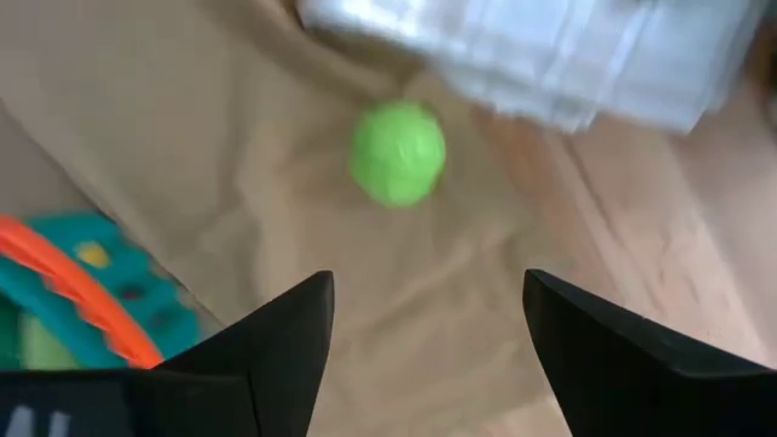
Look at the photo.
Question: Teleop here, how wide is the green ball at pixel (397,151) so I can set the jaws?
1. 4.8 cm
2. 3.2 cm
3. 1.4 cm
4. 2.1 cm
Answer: 1

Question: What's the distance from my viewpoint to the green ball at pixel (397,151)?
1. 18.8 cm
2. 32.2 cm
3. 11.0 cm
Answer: 1

